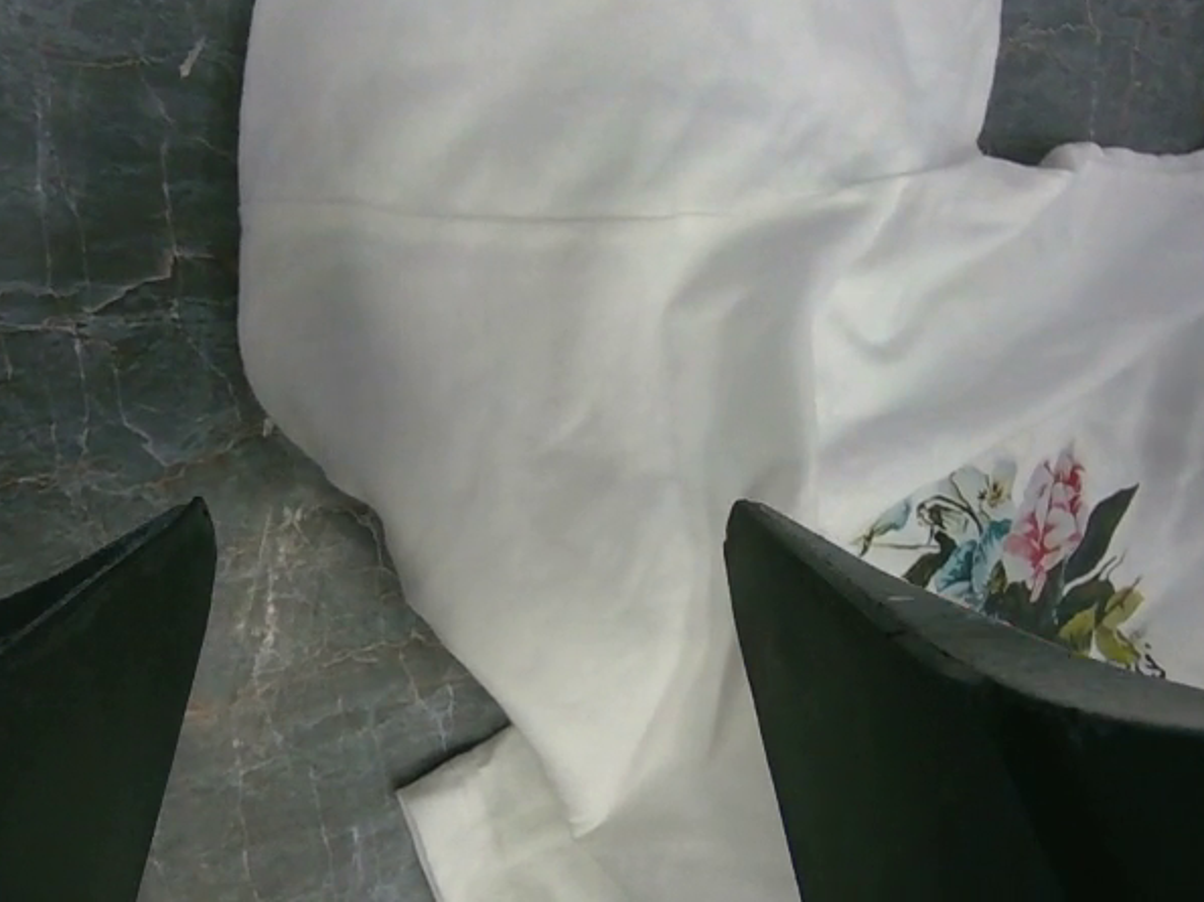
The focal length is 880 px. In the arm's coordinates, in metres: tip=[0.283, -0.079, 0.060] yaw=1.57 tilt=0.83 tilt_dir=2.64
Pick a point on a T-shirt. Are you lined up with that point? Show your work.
T-shirt: pixel (655, 274)
Going straight down, the gripper lands at: (374, 471)
Gap right in the picture ≈ 0.075 m
Gap up in the picture ≈ 0.041 m
Picture right, in the arm's axes = (cos(yaw), sin(yaw)) = (cos(1.57), sin(1.57)) = (0.001, 1.000)
Picture up, in the arm's axes = (-sin(yaw), cos(yaw)) = (-1.000, 0.001)
Move = gap right × picture right + gap up × picture up = 0.075 × (0.001, 1.000) + 0.041 × (-1.000, 0.001) = (-0.041, 0.075) m
Goal = tip + move = (0.283, -0.079) + (-0.041, 0.075) = (0.242, -0.004) m
Length of the move = √((-0.041)² + 0.075²) = 0.085 m
Lined up (within 0.02 m)? 0.085 ≥ 0.02, so no
